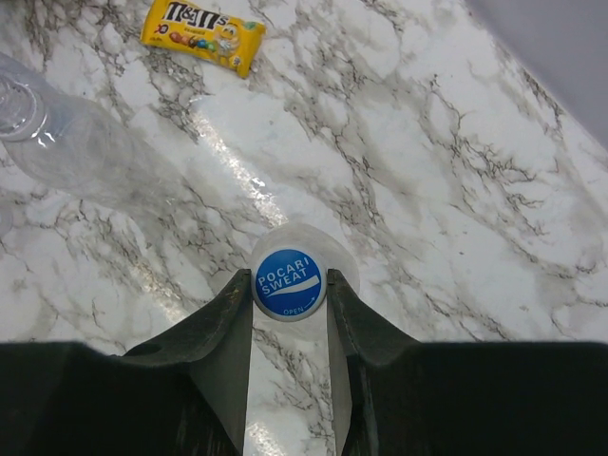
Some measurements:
When the yellow candy packet seen at 201,35 and the blue cap seen at 290,283 are compared by camera distance, the farther is the yellow candy packet.
distance from the spot at pixel 144,351 to the blue cap seen at 290,283 is roughly 0.07 meters
Along the optical axis, the spot at pixel 359,176 is offset behind the spot at pixel 130,141 by 0.10 meters.
Measured point to point, the yellow candy packet seen at 201,35 and the spot at pixel 498,79 are 0.32 meters apart.
Comparing how far the spot at pixel 275,307 and the spot at pixel 426,113 are from the camera, the nearer is the spot at pixel 275,307.
The camera is separated from the spot at pixel 498,79 by 0.39 meters.
